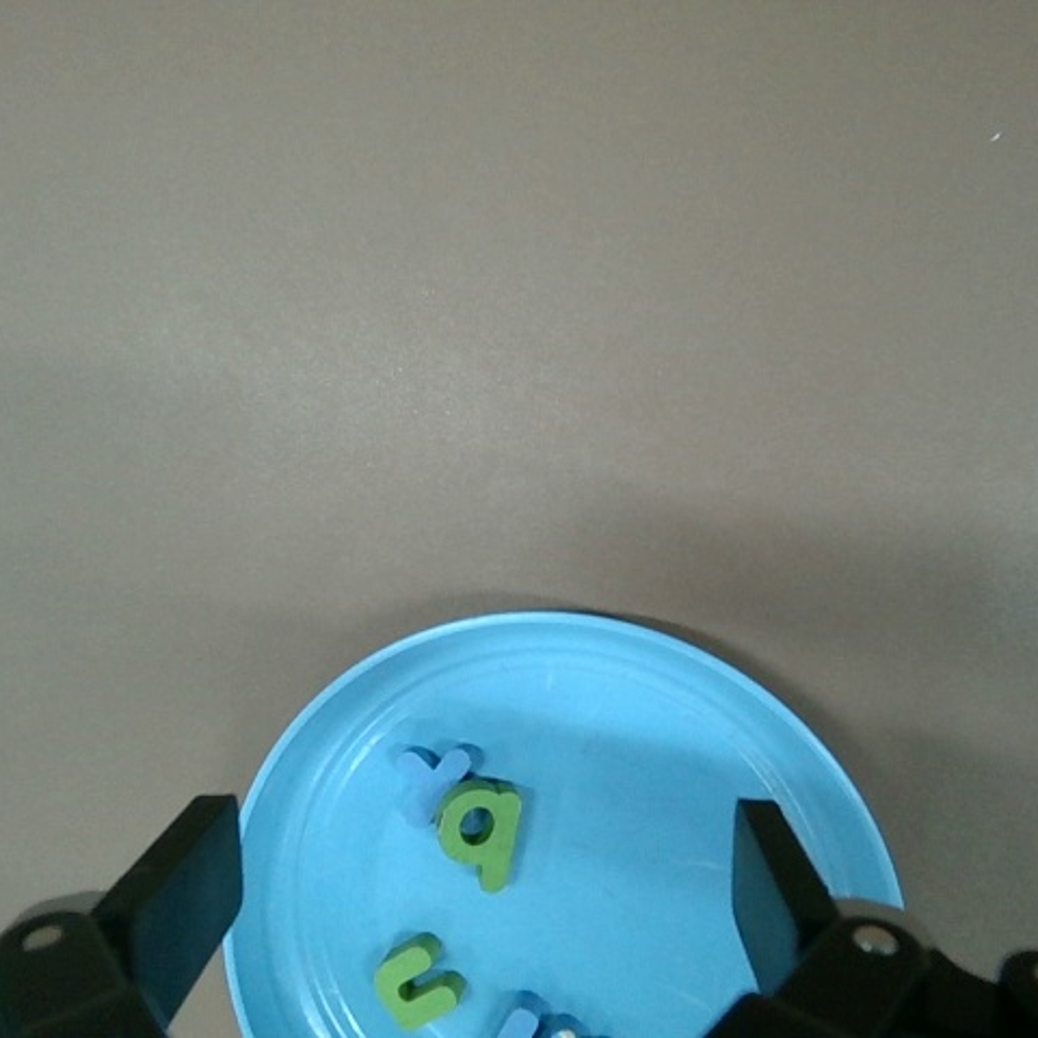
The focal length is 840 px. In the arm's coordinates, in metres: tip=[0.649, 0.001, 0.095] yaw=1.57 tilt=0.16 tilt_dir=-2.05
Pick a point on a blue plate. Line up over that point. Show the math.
Blue plate: at (630, 740)
Spot straight below the gripper: (551, 723)
Error right in the picture ~ 0.024 m
Error up in the picture ~ -0.005 m
Picture right, in the arm's axes = (cos(yaw), sin(yaw)) = (cos(1.57), sin(1.57)) = (0.001, 1.000)
Picture up, in the arm's axes = (-sin(yaw), cos(yaw)) = (-1.000, 0.001)
Move = error right * picture right + error up * picture up = 0.024 * (0.001, 1.000) + (-0.005) * (-1.000, 0.001) = (0.005, 0.024) m
Goal = tip + move = (0.649, 0.001) + (0.005, 0.024) = (0.654, 0.025) m
Distance to move = sqrt(0.005**2 + 0.024**2) = 0.025 m
Lined up already (within 0.02 m)? 0.025 >= 0.02, so no
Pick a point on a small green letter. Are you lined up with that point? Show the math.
Small green letter: at (481, 842)
Spot straight below the gripper: (551, 723)
Error right in the picture ~ -0.020 m
Error up in the picture ~ -0.034 m
Picture right, in the arm's axes = (cos(yaw), sin(yaw)) = (cos(1.57), sin(1.57)) = (0.001, 1.000)
Picture up, in the arm's axes = (-sin(yaw), cos(yaw)) = (-1.000, 0.001)
Move = error right * picture right + error up * picture up = -0.020 * (0.001, 1.000) + (-0.034) * (-1.000, 0.001) = (0.034, -0.020) m
Goal = tip + move = (0.649, 0.001) + (0.034, -0.020) = (0.683, -0.019) m
Distance to move = sqrt(0.034**2 + (-0.020)**2) = 0.039 m
Lined up (within 0.02 m)? 0.039 >= 0.02, so no
